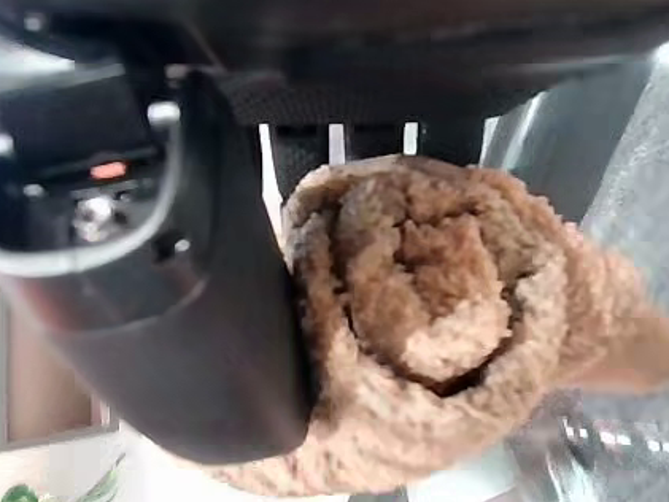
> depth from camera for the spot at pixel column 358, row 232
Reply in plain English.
The camera sees the spot at pixel column 358, row 232 at a depth of 8 cm.
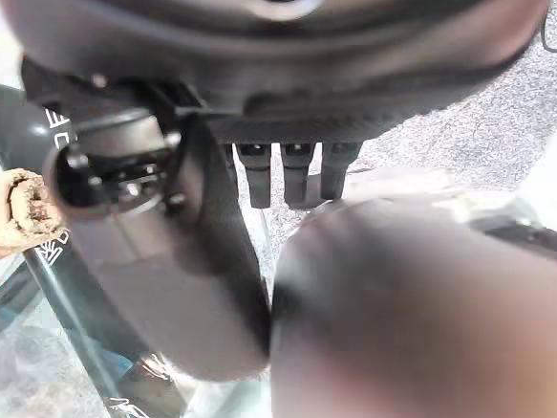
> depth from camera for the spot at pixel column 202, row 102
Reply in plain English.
The camera sees the spot at pixel column 202, row 102 at a depth of 6 cm.
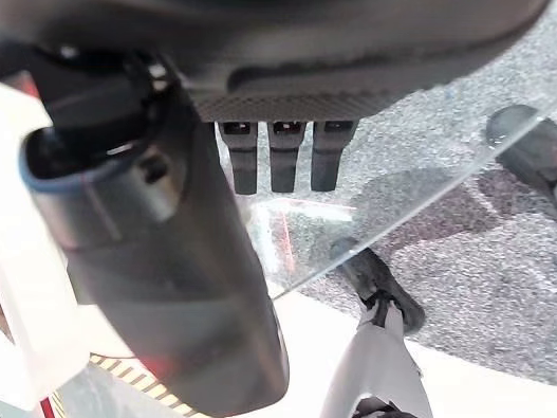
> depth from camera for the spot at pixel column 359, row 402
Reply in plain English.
The camera sees the spot at pixel column 359, row 402 at a depth of 31 cm.
